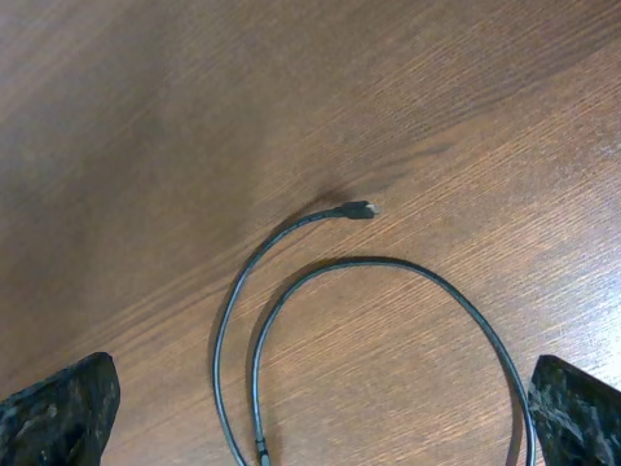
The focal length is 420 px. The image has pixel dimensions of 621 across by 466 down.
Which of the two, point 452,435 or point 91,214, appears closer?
point 452,435

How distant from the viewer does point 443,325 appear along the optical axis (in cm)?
30.6

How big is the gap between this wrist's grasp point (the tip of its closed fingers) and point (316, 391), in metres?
0.257

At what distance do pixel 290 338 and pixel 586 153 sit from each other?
25.6 cm

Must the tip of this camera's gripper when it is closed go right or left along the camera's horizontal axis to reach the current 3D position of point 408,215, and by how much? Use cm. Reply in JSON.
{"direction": "right", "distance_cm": 7.1}

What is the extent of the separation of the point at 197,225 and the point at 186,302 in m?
0.067

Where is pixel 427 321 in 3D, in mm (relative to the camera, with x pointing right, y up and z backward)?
(87, -66, -310)

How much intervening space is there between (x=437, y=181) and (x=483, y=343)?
0.122 meters

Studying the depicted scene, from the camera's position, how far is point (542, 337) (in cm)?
28.7

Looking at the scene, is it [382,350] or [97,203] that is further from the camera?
[97,203]

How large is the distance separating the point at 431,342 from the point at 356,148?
15.8 cm

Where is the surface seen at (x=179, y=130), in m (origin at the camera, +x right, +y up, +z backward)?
(-0.116, 0.091, -0.375)

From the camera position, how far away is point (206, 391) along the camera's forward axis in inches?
14.33

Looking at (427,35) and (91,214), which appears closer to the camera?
(427,35)

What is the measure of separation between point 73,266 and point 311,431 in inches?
10.67

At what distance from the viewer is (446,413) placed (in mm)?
305

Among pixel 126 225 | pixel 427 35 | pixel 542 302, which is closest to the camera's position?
pixel 542 302

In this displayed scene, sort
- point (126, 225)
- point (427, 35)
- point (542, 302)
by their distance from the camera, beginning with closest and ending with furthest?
1. point (542, 302)
2. point (427, 35)
3. point (126, 225)

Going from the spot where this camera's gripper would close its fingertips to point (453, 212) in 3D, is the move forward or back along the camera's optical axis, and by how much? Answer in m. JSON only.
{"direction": "forward", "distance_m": 0.210}

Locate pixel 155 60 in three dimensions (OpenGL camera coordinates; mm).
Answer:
(-140, 157, -384)

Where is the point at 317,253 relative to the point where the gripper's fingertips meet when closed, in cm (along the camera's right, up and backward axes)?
(0.3, 1.8, -24.1)

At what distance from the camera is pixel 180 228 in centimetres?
37.3

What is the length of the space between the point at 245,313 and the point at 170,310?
7.3 centimetres

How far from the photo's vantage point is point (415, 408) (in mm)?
312

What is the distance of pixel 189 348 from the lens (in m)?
0.369

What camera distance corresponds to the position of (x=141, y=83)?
1.272ft

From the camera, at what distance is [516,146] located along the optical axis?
0.959ft
